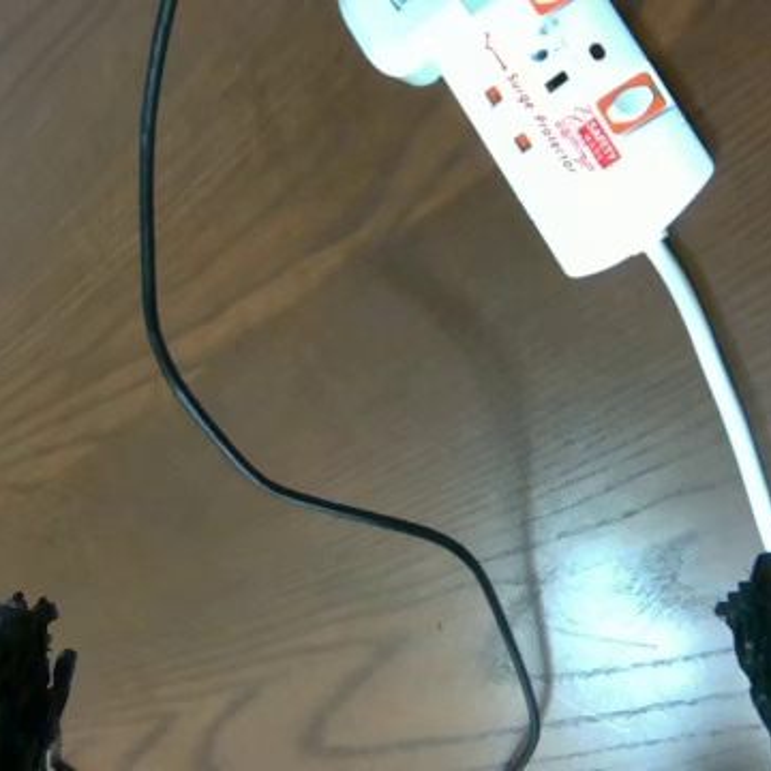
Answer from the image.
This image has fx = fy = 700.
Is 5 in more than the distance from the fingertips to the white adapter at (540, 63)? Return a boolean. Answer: false
